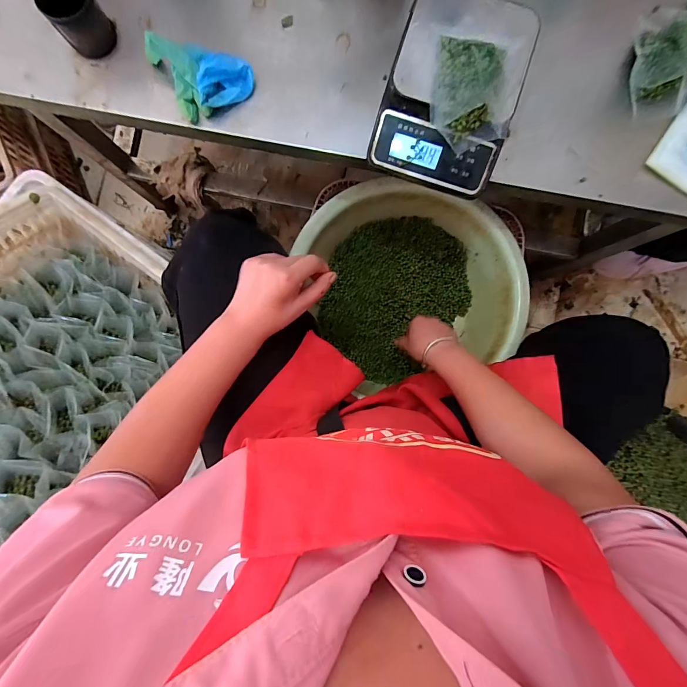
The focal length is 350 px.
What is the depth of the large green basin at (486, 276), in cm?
61.6
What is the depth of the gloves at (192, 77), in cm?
43.1
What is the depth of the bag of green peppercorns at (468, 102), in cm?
38.4
